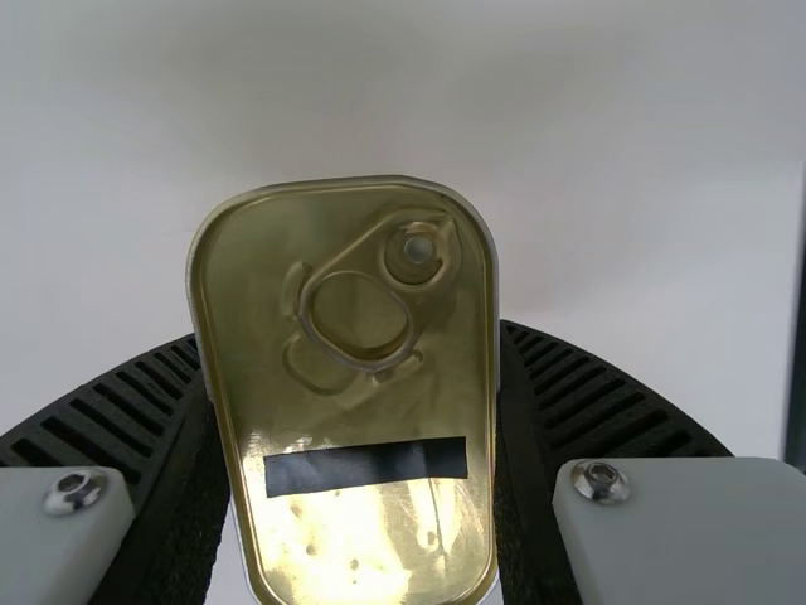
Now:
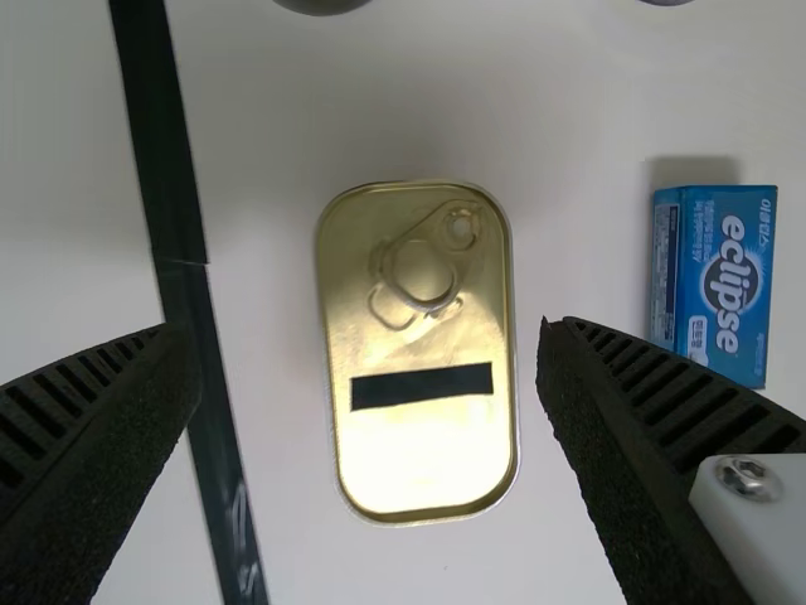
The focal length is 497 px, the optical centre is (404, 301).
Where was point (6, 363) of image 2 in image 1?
[661, 266]
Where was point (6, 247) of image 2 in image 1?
[689, 165]
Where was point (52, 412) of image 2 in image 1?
on the gripper
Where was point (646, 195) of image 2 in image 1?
out of view
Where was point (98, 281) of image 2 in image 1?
[758, 203]
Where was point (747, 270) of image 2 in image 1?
out of view
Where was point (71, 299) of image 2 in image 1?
[730, 216]
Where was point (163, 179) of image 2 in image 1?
out of view
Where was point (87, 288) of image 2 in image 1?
[747, 208]
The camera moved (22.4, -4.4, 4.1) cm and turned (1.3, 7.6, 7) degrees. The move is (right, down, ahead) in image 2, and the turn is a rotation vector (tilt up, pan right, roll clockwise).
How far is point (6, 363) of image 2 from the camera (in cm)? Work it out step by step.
Match in image 1: (661, 266)
Lens distortion: small
Corrected for the turn = (661, 266) rotated by (-1.3, -7.6, -7) degrees = (577, 254)
Shift in x = 577 - 6 = 571 px
Pixels from centre = 577 - 404 = 173 px
Depth = (focal length * move right - pixels from centre * move ahead) / shift = (497 * 22.4 - 173 * 4.1) / 571 = (11132.8 - 709.3) / 571 = 10423.5 / 571 = 18.3 cm
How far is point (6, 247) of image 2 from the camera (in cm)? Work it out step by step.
Match in image 1: (689, 165)
Lens distortion: small
Corrected for the turn = (689, 165) rotated by (-1.3, -7.6, -7) degrees = (590, 157)
Shift in x = 590 - 6 = 584 px
Pixels from centre = 590 - 404 = 186 px
Depth = (focal length * move right - pixels from centre * move ahead) / shift = (497 * 22.4 - 186 * 4.1) / 584 = (11132.8 - 762.6) / 584 = 10370.2 / 584 = 17.8 cm
